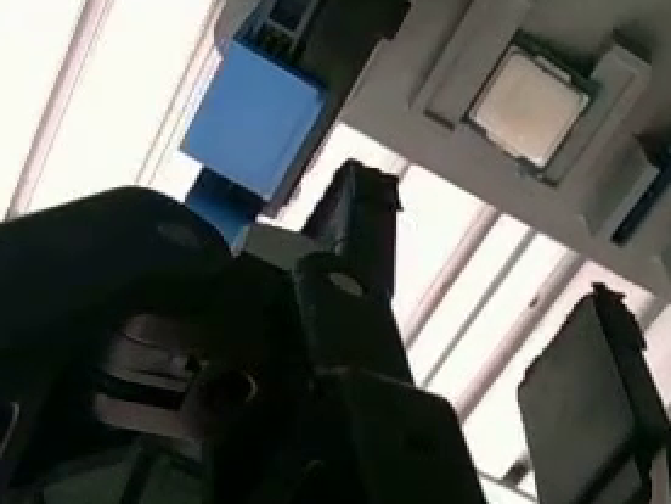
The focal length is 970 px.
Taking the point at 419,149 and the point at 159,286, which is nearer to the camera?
the point at 159,286

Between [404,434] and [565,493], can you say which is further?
[565,493]

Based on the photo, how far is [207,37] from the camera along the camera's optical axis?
1.162ft

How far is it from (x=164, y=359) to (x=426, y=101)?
0.247 metres

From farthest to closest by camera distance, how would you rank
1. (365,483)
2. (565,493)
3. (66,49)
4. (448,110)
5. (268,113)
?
(66,49)
(448,110)
(268,113)
(565,493)
(365,483)

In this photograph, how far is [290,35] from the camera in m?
0.190

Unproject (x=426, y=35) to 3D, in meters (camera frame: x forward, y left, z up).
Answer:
(0.334, -0.032, 0.073)

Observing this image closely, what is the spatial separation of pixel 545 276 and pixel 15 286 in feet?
1.032

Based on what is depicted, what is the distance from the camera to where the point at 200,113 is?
0.196 meters

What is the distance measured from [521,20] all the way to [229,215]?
0.534 ft

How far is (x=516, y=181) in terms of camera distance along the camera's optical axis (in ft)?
1.164

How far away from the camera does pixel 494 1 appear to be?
0.320m

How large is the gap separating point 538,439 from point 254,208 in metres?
0.089

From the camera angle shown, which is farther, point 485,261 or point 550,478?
point 485,261

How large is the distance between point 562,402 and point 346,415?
0.198 feet

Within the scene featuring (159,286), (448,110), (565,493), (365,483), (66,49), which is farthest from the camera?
(66,49)

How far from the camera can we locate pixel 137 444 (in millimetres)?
103

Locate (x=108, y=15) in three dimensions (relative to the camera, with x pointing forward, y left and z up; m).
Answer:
(0.355, 0.079, 0.082)

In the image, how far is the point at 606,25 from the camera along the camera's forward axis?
1.073 ft

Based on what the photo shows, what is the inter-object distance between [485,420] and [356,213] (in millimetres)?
297

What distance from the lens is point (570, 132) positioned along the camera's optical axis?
33.7 cm

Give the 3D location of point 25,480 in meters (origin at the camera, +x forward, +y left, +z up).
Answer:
(0.093, 0.030, -0.022)

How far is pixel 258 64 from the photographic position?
7.45 inches
